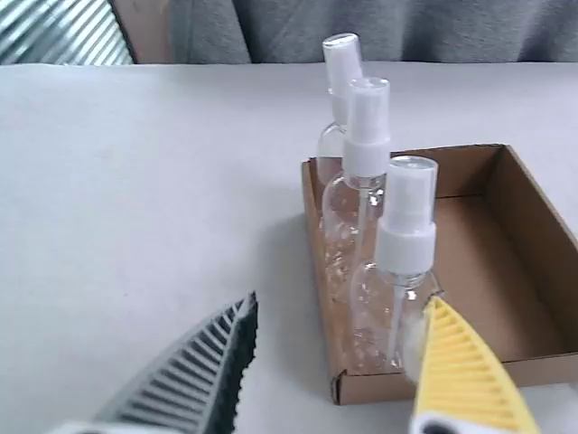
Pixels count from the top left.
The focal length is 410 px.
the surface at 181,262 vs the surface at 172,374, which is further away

the surface at 181,262

